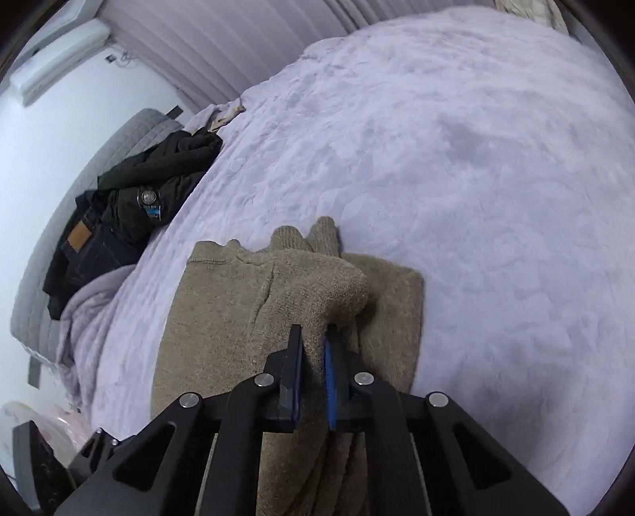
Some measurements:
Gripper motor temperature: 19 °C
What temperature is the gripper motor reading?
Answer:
19 °C
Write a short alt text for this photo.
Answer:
A black robot gripper holds an olive-brown knit garment over a bed with a fluffy pale lavender cover.
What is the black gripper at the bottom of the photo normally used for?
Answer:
It is used for grasping and holding objects so a robot or a person can move them.
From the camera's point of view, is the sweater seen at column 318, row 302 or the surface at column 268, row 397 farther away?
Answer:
the sweater seen at column 318, row 302
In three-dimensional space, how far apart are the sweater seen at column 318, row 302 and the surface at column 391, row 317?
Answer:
0.040 meters
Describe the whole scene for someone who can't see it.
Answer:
The view looks down on a bed covered with a fluffy pale lavender blanket, where a black two-jawed gripper is pinching a folded olive-brown knit garment. Dark clothes, including what looks like jeans with a brown patch, lie near a grey padded headboard on the left. A white wall and grey curtains are in the background.
